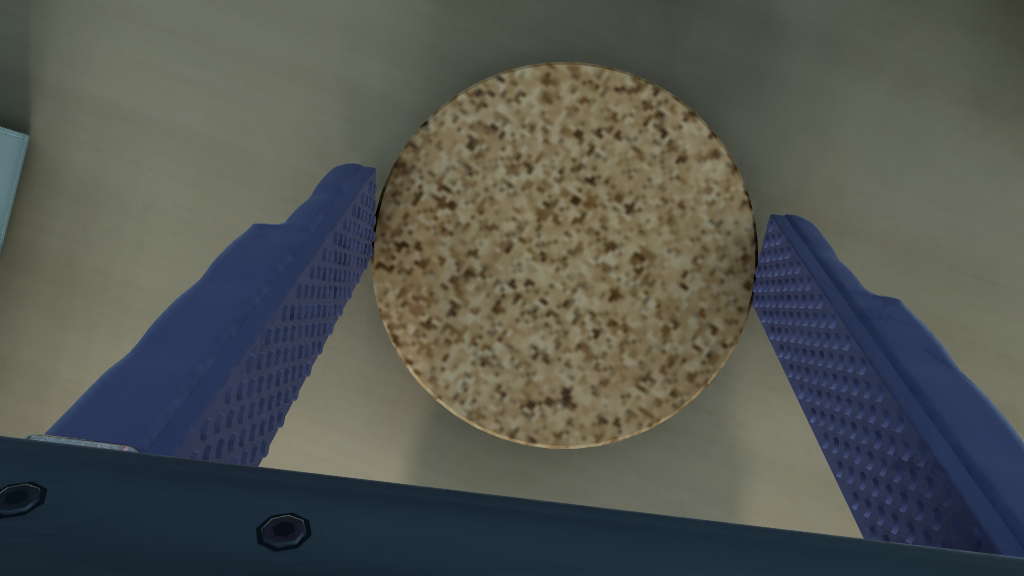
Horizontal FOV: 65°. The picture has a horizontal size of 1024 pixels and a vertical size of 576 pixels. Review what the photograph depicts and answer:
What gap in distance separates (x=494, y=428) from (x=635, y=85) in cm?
9.5

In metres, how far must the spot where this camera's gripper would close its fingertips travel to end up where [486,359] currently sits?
0.038

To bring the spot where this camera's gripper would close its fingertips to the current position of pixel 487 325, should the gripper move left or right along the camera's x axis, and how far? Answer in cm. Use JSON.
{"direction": "left", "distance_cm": 2.0}

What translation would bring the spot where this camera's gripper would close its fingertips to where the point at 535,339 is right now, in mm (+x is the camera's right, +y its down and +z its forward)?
(-8, 27, 0)

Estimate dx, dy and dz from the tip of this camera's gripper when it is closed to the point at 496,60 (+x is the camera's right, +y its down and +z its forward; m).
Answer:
(-0.019, -0.054, 0.032)

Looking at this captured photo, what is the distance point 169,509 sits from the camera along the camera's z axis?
73mm

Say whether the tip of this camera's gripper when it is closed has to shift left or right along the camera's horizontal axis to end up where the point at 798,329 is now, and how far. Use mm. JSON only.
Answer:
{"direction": "right", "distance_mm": 47}

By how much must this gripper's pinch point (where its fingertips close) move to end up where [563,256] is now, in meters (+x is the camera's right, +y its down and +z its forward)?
(-0.001, 0.006, 0.000)

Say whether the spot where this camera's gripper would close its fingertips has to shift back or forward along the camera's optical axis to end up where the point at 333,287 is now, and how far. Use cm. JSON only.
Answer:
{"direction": "back", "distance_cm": 4.0}

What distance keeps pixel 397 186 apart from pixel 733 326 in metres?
0.093

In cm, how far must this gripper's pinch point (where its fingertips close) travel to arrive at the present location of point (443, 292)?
3.5

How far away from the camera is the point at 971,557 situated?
78 mm

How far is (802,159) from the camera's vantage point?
239 millimetres

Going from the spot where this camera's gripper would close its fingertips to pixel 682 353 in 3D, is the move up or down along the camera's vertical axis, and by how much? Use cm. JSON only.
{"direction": "down", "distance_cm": 3.1}

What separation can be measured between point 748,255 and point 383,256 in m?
0.094

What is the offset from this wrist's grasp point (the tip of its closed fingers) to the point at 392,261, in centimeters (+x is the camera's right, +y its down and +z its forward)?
(-4.5, 0.7, 0.0)

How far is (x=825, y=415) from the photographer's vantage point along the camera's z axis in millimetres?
152

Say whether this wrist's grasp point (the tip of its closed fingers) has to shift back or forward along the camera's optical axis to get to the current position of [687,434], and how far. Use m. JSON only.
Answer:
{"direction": "forward", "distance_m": 0.032}

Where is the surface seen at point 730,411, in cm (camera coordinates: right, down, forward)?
(6.5, 3.7, 24.0)

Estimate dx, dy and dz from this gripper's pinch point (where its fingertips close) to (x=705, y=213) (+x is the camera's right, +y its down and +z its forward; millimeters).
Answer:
(35, -5, -1)
